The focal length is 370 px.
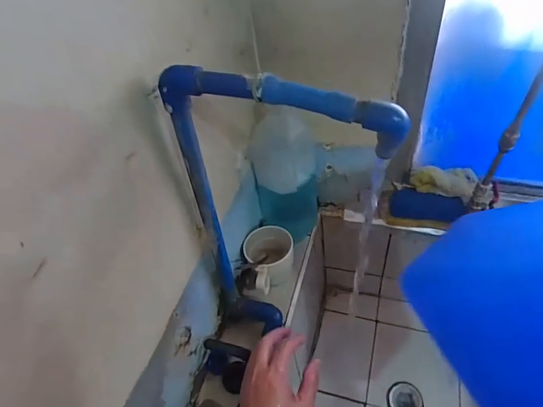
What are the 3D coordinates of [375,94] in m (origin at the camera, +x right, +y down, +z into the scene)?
(0.179, -0.186, 0.616)

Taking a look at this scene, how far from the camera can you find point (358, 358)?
0.865 meters

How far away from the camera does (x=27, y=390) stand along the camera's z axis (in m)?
0.290

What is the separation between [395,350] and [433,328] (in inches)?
18.69

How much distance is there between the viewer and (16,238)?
0.263 metres

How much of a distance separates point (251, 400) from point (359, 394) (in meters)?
0.464

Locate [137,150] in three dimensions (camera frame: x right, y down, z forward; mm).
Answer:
(-129, -51, 372)

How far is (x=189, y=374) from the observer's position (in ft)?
1.796

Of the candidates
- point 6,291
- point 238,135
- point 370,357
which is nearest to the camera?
point 6,291

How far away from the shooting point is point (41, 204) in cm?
28.5

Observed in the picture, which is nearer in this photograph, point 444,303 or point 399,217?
point 444,303

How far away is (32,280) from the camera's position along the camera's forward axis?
0.911ft

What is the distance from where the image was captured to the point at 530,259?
0.377 metres

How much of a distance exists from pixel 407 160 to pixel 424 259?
0.349 metres

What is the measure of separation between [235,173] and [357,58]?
27.5 cm

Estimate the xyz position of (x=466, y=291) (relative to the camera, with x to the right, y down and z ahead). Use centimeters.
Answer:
(23.4, 10.6, 42.1)

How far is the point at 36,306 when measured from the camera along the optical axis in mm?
285

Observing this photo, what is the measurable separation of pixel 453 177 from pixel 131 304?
0.640m

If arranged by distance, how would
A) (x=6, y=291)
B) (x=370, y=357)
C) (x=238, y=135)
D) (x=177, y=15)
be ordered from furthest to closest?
(x=370, y=357) → (x=238, y=135) → (x=177, y=15) → (x=6, y=291)

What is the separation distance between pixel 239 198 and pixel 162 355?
27.0cm

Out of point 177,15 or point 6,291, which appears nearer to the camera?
point 6,291

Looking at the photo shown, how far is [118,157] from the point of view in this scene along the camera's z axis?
35.1 cm

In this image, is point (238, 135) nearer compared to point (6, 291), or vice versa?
point (6, 291)
